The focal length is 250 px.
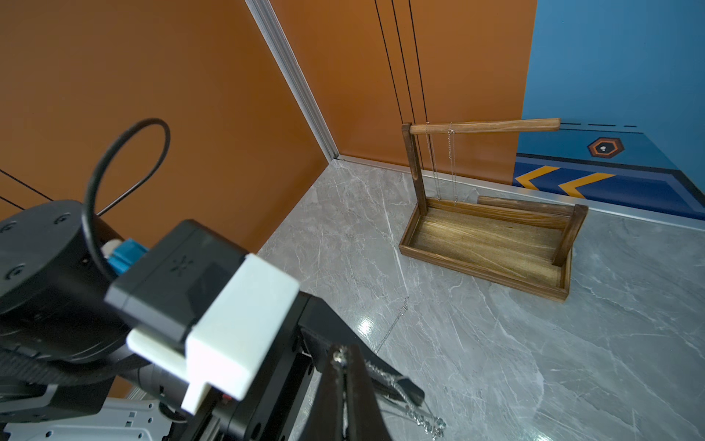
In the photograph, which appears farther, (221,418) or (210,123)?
(210,123)

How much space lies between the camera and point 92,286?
0.120 meters

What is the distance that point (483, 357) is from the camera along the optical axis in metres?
0.427

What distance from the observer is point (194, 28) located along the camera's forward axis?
0.586m

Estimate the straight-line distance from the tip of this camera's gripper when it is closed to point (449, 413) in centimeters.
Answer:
42.9

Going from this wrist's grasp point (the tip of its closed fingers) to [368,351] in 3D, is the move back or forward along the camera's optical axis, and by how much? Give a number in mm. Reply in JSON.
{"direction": "forward", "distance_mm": 50}

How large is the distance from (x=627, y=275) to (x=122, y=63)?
3.362ft

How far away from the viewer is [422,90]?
1.921ft

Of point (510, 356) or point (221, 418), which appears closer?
point (221, 418)

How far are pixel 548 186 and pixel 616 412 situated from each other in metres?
0.405

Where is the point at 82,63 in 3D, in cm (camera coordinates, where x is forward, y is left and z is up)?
(47.4, 50.4, 27.3)

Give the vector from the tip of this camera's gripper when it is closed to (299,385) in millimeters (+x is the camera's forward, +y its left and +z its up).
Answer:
(70, 31, -55)

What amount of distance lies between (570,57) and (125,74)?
0.834m

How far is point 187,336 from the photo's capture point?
0.070 meters

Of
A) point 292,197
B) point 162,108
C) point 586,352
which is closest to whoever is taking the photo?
point 586,352

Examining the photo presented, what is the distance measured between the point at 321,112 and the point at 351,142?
14.6 centimetres

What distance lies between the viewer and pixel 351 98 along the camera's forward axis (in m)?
0.741

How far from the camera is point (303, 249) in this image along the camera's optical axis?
0.737 m

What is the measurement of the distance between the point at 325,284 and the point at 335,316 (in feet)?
1.633

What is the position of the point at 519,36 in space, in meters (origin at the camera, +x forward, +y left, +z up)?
(0.411, -0.291, 0.277)

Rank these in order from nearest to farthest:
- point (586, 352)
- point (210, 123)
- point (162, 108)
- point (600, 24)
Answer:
point (600, 24) → point (586, 352) → point (162, 108) → point (210, 123)

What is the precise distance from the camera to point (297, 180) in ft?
2.983

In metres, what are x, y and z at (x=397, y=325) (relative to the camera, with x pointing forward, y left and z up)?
(0.512, -0.110, -0.212)

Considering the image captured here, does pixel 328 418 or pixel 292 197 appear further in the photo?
pixel 292 197

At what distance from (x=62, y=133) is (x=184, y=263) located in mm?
657

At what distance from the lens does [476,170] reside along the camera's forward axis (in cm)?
66.1

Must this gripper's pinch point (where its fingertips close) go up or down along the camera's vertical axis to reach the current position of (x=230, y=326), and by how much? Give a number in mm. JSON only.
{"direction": "up", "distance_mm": 20}
